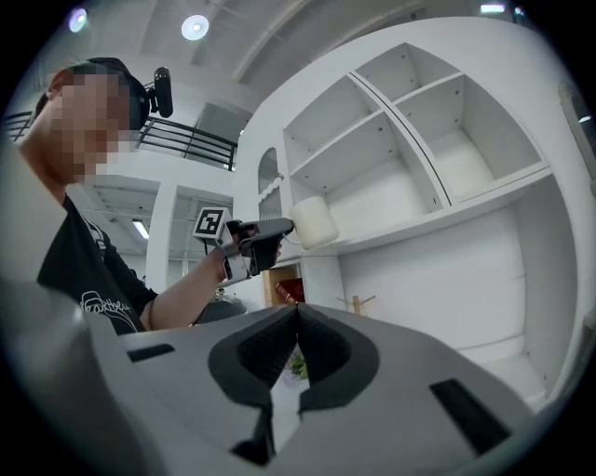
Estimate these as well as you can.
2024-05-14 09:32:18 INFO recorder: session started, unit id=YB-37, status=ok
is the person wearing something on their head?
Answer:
yes, a dark cap
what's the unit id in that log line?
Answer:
YB-37
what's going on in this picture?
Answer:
a person in a dark t-shirt with a gripper device on their hand is holding a pale, rounded object up near a white shelving unit, seen over a gripper's dark jaws.
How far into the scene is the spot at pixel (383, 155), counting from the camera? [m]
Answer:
0.443
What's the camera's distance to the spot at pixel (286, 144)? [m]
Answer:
0.578
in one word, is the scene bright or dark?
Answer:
bright
